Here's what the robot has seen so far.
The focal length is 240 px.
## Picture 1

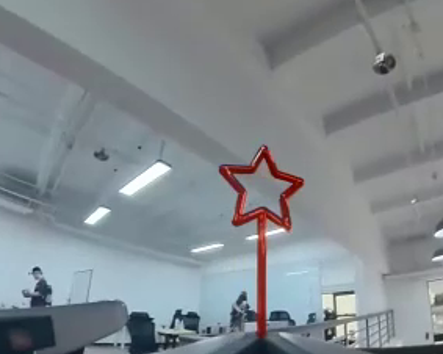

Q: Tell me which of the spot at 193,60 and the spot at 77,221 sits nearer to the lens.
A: Between the spot at 193,60 and the spot at 77,221, the lens is nearest to the spot at 193,60.
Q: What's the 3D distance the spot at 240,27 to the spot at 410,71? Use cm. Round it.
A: A string stretched from the spot at 240,27 to the spot at 410,71 would measure 211 centimetres.
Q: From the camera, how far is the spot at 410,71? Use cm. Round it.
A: The distance from the camera to the spot at 410,71 is 231 centimetres.
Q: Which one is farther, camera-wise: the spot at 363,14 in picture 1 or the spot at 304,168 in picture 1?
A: Of the spot at 363,14 in picture 1 and the spot at 304,168 in picture 1, the more distant from the viewpoint is the spot at 304,168 in picture 1.
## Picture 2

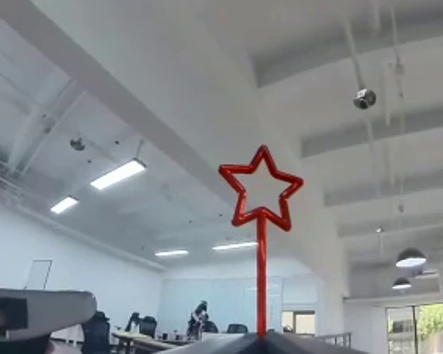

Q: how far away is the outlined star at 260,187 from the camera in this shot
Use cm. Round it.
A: The outlined star at 260,187 sits 224 centimetres from the camera.
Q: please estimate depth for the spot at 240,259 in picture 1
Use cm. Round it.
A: The spot at 240,259 in picture 1 appears at a camera distance of 592 centimetres.
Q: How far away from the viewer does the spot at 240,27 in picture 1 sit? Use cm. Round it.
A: The depth of the spot at 240,27 in picture 1 is 231 centimetres.
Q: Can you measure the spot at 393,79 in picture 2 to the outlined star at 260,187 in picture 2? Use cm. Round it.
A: The actual distance between the spot at 393,79 in picture 2 and the outlined star at 260,187 in picture 2 is close to 206 centimetres.
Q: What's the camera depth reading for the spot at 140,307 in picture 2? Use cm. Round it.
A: The distance from the camera to the spot at 140,307 in picture 2 is 574 centimetres.
